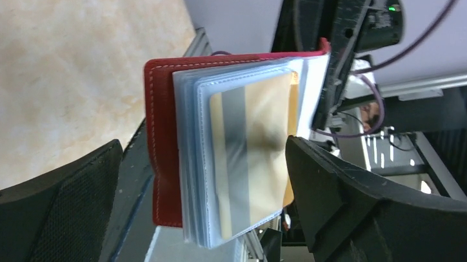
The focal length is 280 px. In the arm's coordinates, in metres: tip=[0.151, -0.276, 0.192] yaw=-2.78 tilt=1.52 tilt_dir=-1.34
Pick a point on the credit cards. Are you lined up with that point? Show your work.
Credit cards: pixel (253, 146)
Where the gripper would land, going straight down: (207, 143)
Offset right in the image ≈ -0.001 m
Offset up in the image ≈ -0.006 m
Image right, in the arm's axes = (cos(yaw), sin(yaw)) = (cos(-2.78), sin(-2.78)) = (-0.935, -0.354)
Image up, in the arm's axes = (-sin(yaw), cos(yaw)) = (0.354, -0.935)
Move = offset right · image right + offset up · image up = -0.001 · (-0.935, -0.354) + (-0.006) · (0.354, -0.935) = (-0.001, 0.006) m
New position = tip + move = (0.151, -0.276) + (-0.001, 0.006) = (0.150, -0.270) m
Length of the move = √((-0.001)² + 0.006²) = 0.006 m
Lined up (within 0.02 m)? 0.006 < 0.02, so yes
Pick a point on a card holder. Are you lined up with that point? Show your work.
Card holder: pixel (161, 146)
Where the gripper would land, going straight down: (207, 143)
Offset right in the image ≈ -0.029 m
Offset up in the image ≈ -0.012 m
Image right, in the arm's axes = (cos(yaw), sin(yaw)) = (cos(-2.78), sin(-2.78)) = (-0.935, -0.354)
Image up, in the arm's axes = (-sin(yaw), cos(yaw)) = (0.354, -0.935)
Move = offset right · image right + offset up · image up = -0.029 · (-0.935, -0.354) + (-0.012) · (0.354, -0.935) = (0.023, 0.021) m
New position = tip + move = (0.151, -0.276) + (0.023, 0.021) = (0.174, -0.255) m
Length of the move = √(0.023² + 0.021²) = 0.031 m
Lined up (within 0.02 m)? 0.031 ≥ 0.02, so no
